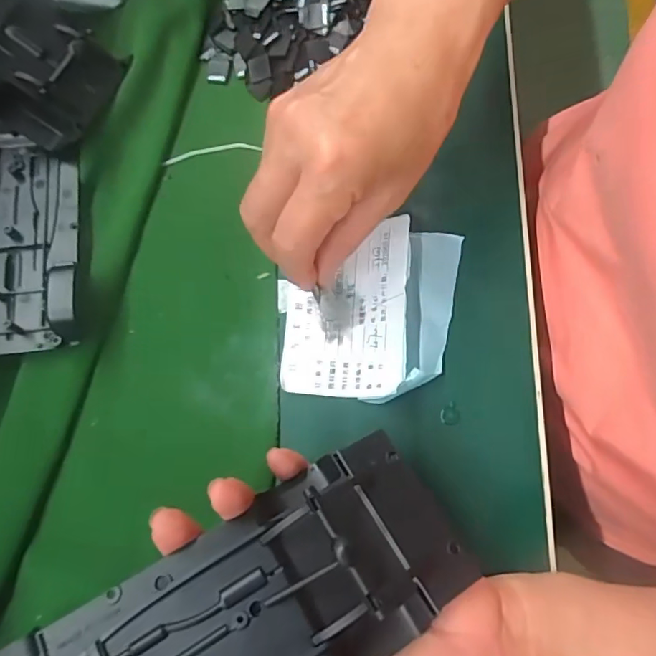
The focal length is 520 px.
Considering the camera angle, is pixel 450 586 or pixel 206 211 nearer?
pixel 450 586

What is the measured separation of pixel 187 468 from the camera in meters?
0.28

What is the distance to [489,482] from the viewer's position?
261mm

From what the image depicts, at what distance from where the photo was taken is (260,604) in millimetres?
193

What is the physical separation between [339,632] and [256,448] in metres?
0.11

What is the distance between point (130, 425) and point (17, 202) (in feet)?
0.48

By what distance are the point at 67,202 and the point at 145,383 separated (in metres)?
0.12

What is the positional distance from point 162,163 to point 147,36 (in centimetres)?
7.8

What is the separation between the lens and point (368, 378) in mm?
274

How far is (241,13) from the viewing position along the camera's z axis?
1.115ft

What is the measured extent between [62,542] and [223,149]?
0.782 feet

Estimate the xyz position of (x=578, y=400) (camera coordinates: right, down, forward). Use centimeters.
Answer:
(14.0, 4.1, 29.1)

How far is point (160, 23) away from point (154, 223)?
126mm

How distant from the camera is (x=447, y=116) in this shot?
226 millimetres

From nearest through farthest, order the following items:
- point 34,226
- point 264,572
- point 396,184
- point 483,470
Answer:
point 264,572 → point 396,184 → point 483,470 → point 34,226

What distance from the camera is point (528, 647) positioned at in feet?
0.68

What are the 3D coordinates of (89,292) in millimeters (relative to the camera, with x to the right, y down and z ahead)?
(-131, -19, 289)

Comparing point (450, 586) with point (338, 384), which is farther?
point (338, 384)

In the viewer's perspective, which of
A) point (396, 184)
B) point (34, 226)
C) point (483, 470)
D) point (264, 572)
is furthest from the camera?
point (34, 226)

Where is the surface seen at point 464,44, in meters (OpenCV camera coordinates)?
(0.057, -0.119, 0.219)

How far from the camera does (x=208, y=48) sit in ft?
1.11

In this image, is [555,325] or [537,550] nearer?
[537,550]

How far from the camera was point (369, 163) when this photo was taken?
0.677 ft
